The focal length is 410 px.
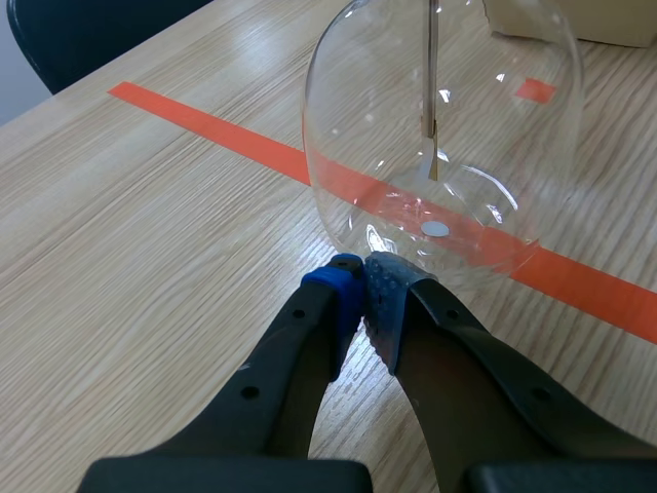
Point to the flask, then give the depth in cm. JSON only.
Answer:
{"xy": [441, 154], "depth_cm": 21.0}

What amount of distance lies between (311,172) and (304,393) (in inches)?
6.30

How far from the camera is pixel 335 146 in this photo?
0.763 ft

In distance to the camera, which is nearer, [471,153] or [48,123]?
[471,153]

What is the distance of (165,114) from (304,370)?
11.23 inches

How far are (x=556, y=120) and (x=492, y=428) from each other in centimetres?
19.3

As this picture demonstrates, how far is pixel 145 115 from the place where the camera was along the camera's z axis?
1.015 feet

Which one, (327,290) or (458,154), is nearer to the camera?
(327,290)

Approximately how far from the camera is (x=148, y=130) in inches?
11.55

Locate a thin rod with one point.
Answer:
(431, 92)

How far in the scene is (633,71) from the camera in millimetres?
220

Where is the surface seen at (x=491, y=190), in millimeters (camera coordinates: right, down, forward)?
(75, -30, 188)

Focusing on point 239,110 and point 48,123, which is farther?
point 48,123

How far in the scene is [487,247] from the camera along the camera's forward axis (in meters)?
0.169

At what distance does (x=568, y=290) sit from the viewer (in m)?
0.150

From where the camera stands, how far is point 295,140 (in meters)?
0.247

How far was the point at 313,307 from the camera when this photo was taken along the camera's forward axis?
3.69 inches

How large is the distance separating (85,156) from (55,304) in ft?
0.446

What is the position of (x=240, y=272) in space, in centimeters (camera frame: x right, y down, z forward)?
(-4.3, 0.8, 19.0)
